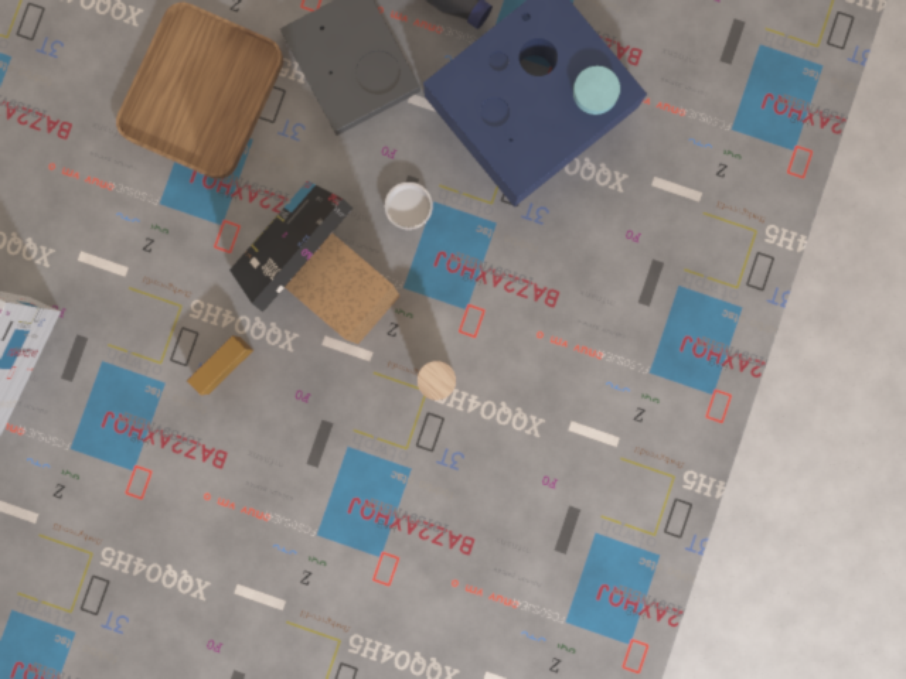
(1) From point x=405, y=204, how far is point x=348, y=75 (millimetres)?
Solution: about 157 millimetres
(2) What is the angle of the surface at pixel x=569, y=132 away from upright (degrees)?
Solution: about 90°
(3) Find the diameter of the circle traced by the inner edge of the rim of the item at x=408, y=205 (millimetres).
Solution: about 49 millimetres
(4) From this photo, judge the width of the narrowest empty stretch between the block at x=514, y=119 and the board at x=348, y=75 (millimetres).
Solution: about 8 millimetres
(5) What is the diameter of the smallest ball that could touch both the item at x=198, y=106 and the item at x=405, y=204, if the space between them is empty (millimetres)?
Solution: about 172 millimetres
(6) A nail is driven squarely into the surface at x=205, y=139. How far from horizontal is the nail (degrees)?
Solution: about 90°
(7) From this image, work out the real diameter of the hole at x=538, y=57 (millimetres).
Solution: about 42 millimetres
